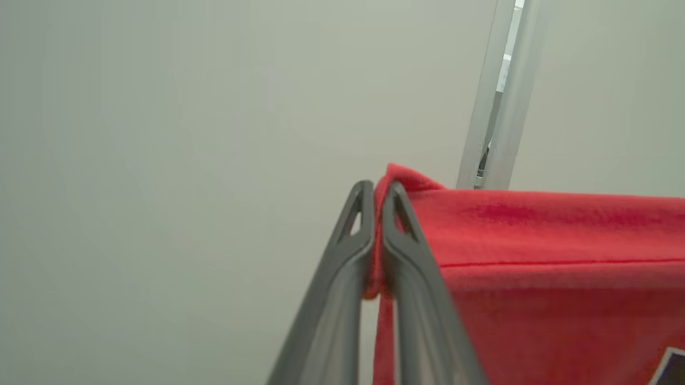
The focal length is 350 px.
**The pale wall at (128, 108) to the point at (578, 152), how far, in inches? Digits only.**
24.7

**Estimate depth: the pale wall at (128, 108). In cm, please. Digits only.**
41.4

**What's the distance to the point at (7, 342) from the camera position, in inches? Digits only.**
17.7

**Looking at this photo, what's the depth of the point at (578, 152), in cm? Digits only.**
49.9

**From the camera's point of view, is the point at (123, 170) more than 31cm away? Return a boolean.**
true

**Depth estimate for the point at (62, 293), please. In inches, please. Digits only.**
17.6

